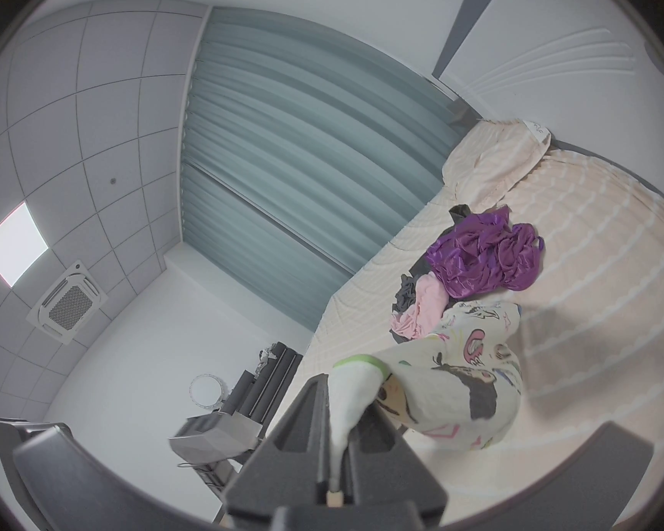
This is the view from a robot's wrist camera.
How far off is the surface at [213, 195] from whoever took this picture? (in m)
About 2.14 m.
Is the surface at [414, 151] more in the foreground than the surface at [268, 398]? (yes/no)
Yes.
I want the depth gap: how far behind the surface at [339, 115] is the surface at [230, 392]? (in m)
About 1.10 m.
